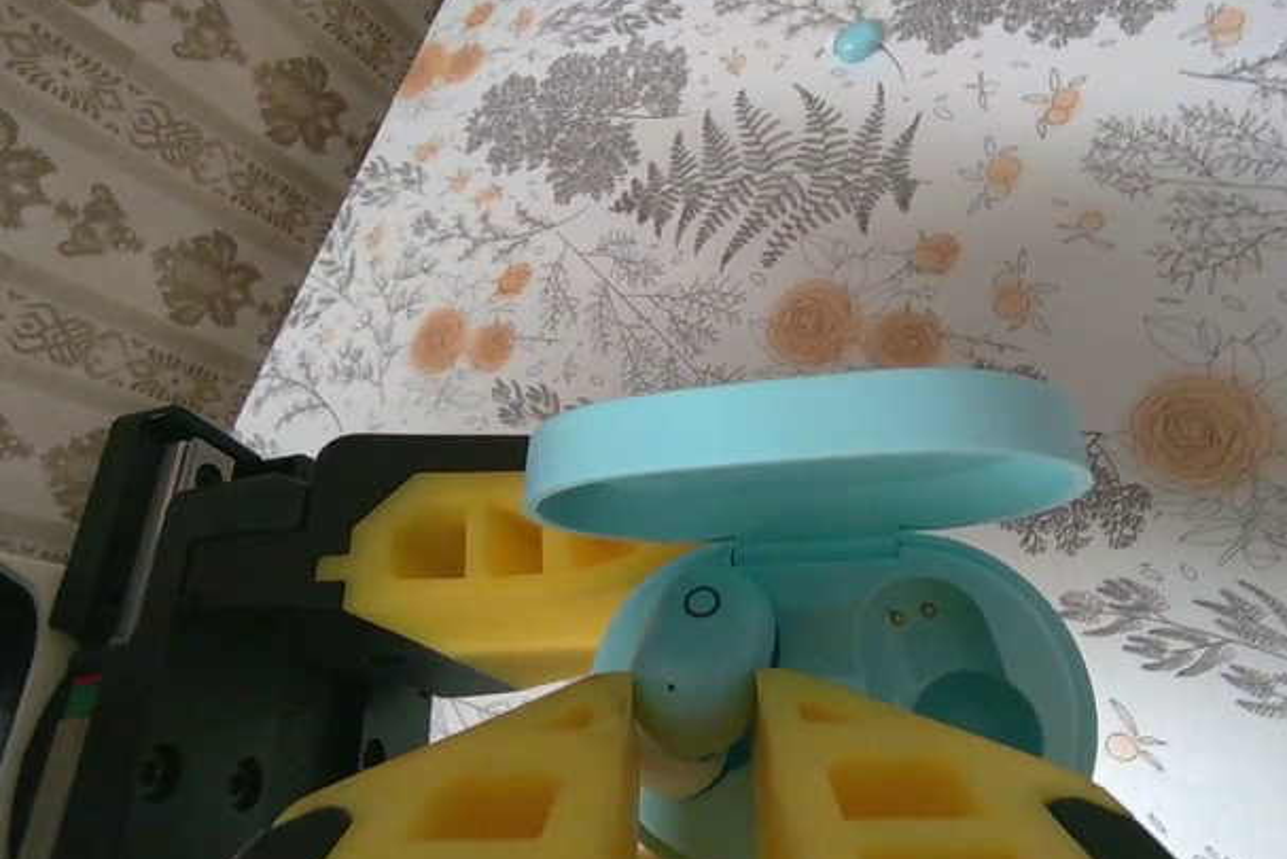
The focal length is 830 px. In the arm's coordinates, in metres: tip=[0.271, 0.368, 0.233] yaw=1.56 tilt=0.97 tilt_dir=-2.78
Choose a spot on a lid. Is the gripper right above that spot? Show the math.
Lid: at (855, 454)
Going straight down, the gripper lands at: (695, 711)
Gap right in the image ≈ 0.028 m
Gap up in the image ≈ 0.017 m
Image right, in the arm's axes = (cos(yaw), sin(yaw)) = (cos(1.56), sin(1.56)) = (0.011, 1.000)
Image up, in the arm's axes = (-sin(yaw), cos(yaw)) = (-1.000, 0.011)
Move = gap right × image right + gap up × image up = 0.028 × (0.011, 1.000) + 0.017 × (-1.000, 0.011) = (-0.017, 0.028) m
Target = tip + move = (0.271, 0.368) + (-0.017, 0.028) = (0.254, 0.396) m
Length of the move = √((-0.017)² + 0.028²) = 0.033 m
Lined up (within 0.02 m)? 0.033 ≥ 0.02, so no
